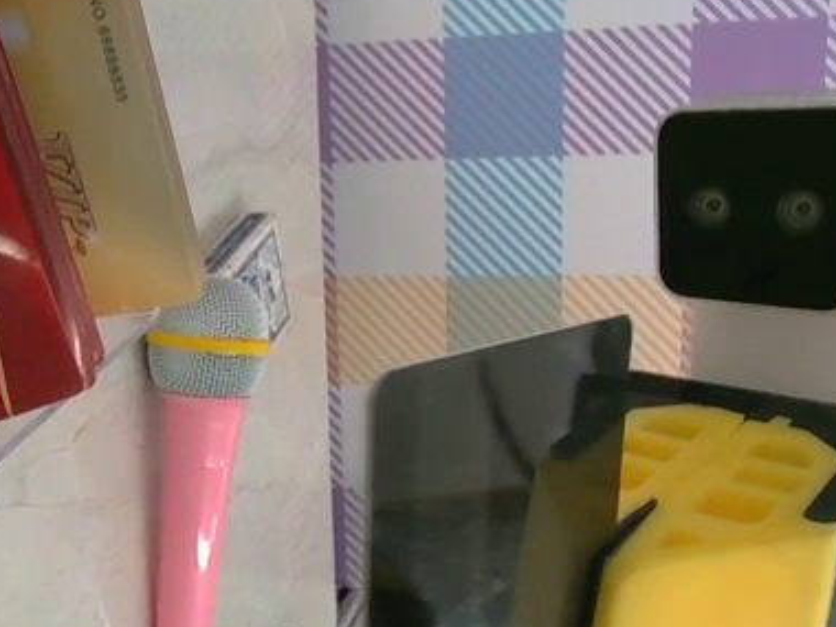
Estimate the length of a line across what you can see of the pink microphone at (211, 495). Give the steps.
True size ≈ 14.6 cm
Edge pixels: (206, 285), (215, 610)
Apparent size = √((215 - 206)² + (610 - 285)²) = 325 px
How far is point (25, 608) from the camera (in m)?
0.29
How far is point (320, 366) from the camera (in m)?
0.61
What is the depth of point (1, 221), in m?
0.18
